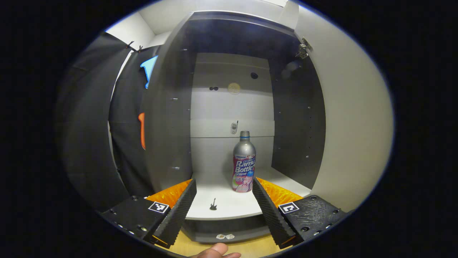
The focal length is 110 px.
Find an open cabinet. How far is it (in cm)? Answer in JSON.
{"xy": [229, 202], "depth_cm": 22.0}
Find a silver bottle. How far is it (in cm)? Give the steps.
Location: (244, 164)
Edge pixels: (233, 161), (255, 162)
Apparent span = sqrt((255 - 233)^2 + (162 - 161)^2) = 22 px
True span ≈ 5.3 cm
Distance = focal length * true span / apparent span = 110 * 5.3 / 22 = 26.5 cm
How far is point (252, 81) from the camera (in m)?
0.436
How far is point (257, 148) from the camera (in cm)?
43.2
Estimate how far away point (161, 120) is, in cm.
15.7
